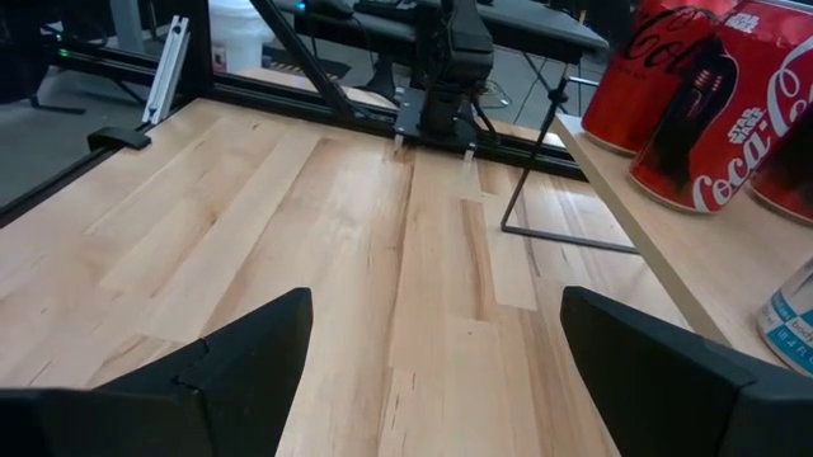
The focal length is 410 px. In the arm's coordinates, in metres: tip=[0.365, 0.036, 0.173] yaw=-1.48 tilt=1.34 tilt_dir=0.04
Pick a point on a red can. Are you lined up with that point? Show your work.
Red can: pixel (738, 103)
Spot straight below the gripper: below the image
Gap right in the image ≈ 0.174 m
Gap up in the image ≈ 0.151 m
Image right, in the arm's axes = (cos(yaw), sin(yaw)) = (cos(-1.48), sin(-1.48)) = (0.091, -0.996)
Image up, in the arm's axes = (-sin(yaw), cos(yaw)) = (0.996, 0.091)
Move = gap right · image right + gap up · image up = 0.174 · (0.091, -0.996) + 0.151 · (0.996, 0.091) = (0.166, -0.160) m
New position = tip + move = (0.365, 0.036) + (0.166, -0.160) = (0.531, -0.124) m
Distance to move = √(0.166² + (-0.160)²) = 0.231 m
Lined up (within 0.02 m)? 0.231 ≥ 0.02, so no
